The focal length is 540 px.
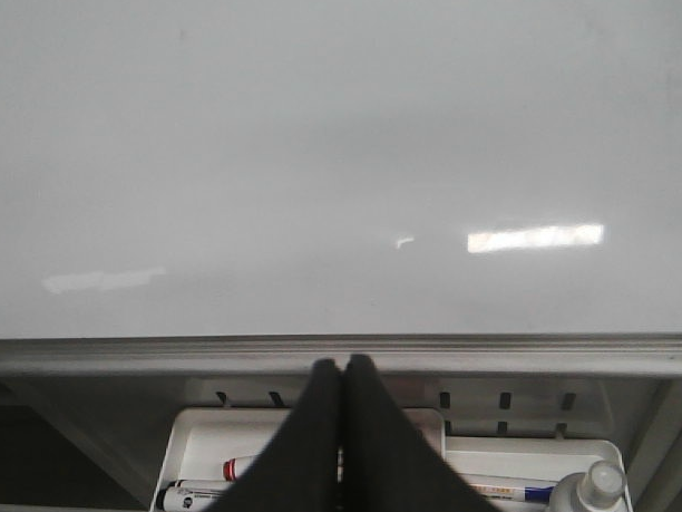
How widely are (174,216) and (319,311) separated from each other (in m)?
0.087

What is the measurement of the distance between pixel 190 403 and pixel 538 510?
0.838ft

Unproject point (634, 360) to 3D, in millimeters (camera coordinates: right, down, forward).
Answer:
(128, 46, 239)

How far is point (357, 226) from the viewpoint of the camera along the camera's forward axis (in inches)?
10.37

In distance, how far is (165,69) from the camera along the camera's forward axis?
27.1 cm

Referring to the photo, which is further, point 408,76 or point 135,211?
point 135,211

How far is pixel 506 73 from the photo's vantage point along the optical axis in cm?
24.5

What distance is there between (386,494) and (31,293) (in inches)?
11.14

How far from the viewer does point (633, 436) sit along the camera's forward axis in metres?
0.367

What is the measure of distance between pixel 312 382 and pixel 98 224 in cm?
22.1

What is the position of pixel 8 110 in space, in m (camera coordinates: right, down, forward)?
(-0.172, -0.075, 0.286)

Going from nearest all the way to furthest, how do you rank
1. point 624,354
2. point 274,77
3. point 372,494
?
point 372,494 → point 624,354 → point 274,77

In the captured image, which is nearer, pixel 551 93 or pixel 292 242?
pixel 551 93

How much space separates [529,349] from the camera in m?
0.250

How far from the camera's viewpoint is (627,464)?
1.272 feet

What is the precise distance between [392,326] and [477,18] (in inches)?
5.77

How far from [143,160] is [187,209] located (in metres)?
0.033

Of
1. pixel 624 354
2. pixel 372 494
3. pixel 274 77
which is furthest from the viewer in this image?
pixel 274 77

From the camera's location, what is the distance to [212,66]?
267 mm

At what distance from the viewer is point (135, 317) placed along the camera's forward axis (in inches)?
11.15

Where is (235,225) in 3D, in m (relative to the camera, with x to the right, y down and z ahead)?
(-0.053, -0.015, 0.273)

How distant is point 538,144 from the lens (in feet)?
0.805
